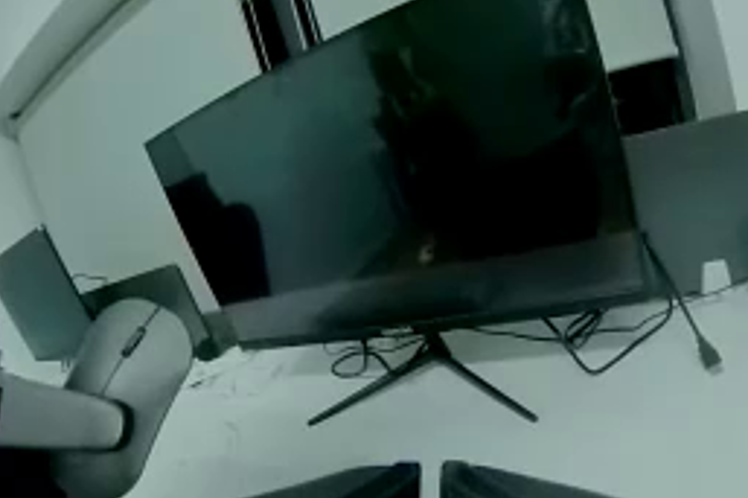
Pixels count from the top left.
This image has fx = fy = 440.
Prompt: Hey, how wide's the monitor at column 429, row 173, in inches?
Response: 13.8 in

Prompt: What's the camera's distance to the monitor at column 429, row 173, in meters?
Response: 0.459 m

